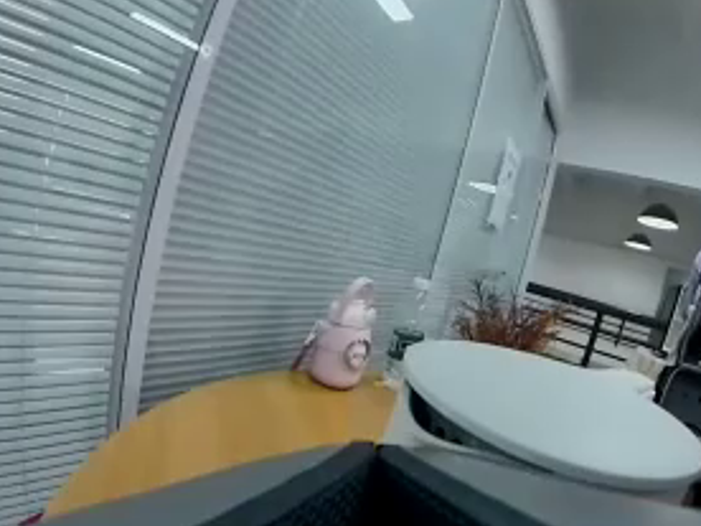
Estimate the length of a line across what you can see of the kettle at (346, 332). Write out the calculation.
Real size ≈ 19.7 cm
Edge pixels: (322, 381), (371, 283)
Size in pixels = √((371 - 322)² + (381 - 283)²) = 110 px
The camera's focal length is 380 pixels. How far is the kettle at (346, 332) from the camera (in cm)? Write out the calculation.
Depth = focal length × real size / size in pixels = 380 × 19.7 / 110 = 68.1 cm
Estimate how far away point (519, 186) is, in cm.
223.1
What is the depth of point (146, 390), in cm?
61.1
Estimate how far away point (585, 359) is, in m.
2.948
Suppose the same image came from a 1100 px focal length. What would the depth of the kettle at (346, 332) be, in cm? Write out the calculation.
Depth = focal length × real size / size in pixels = 1100 × 19.7 / 110 = 197.0 cm
